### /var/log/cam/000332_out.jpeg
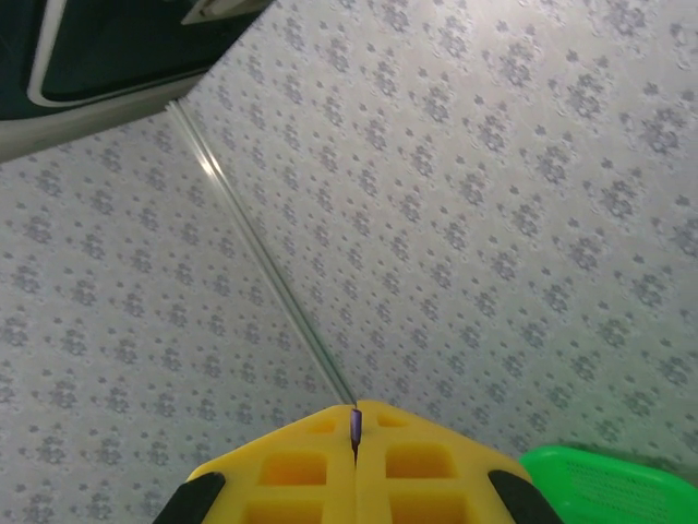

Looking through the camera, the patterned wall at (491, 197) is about 61 centimetres away.
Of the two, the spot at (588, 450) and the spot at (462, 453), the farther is the spot at (588, 450).
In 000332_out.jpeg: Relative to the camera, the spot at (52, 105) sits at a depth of 326 centimetres.
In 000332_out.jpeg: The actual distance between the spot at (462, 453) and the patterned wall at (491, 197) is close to 58 centimetres.
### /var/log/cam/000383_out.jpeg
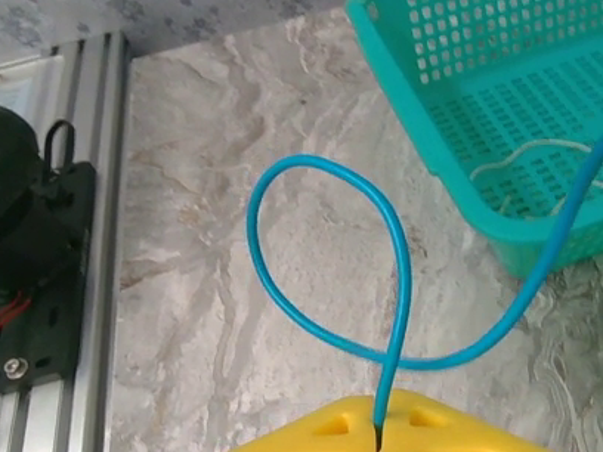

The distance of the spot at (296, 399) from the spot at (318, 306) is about 6 centimetres.
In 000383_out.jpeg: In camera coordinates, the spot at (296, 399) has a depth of 35 centimetres.
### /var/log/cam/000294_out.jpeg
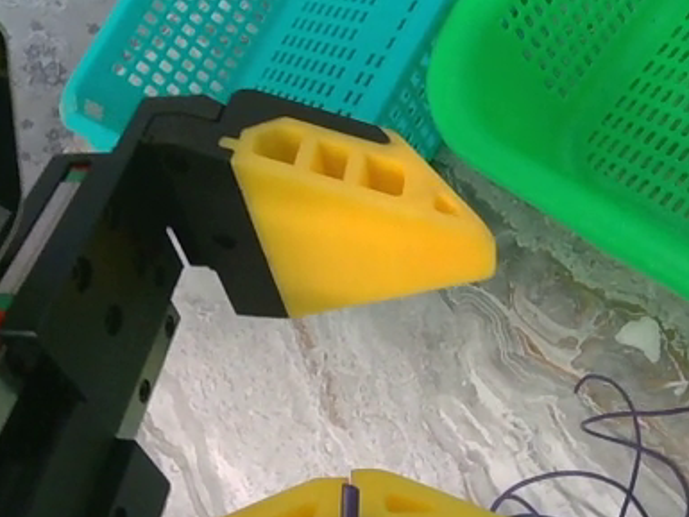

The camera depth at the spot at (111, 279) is 14 centimetres.
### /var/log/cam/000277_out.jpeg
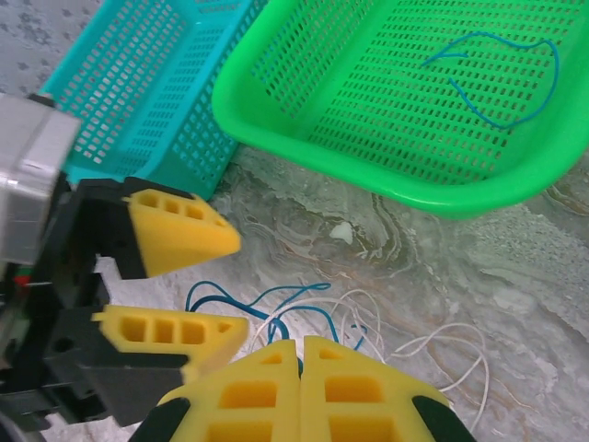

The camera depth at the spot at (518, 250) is 25 centimetres.
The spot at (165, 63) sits 52 centimetres from the camera.
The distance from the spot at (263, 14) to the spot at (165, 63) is 27 centimetres.
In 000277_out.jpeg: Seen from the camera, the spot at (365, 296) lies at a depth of 28 centimetres.
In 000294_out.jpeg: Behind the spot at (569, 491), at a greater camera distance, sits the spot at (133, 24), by 16 centimetres.
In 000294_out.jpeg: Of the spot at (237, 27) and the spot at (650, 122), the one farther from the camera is the spot at (237, 27).
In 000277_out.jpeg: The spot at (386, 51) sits 37 centimetres from the camera.
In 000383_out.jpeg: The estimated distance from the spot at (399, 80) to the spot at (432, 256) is 12 centimetres.
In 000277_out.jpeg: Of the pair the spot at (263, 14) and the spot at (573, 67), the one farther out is the spot at (263, 14).
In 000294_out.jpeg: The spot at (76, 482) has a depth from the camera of 14 centimetres.
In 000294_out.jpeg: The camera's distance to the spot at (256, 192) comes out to 16 centimetres.
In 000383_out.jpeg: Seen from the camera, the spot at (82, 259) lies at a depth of 46 centimetres.
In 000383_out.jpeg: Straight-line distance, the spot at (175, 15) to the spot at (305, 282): 40 centimetres.
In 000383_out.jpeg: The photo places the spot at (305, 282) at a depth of 40 centimetres.
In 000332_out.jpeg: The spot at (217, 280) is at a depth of 93 centimetres.
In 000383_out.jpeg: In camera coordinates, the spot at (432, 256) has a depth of 39 centimetres.
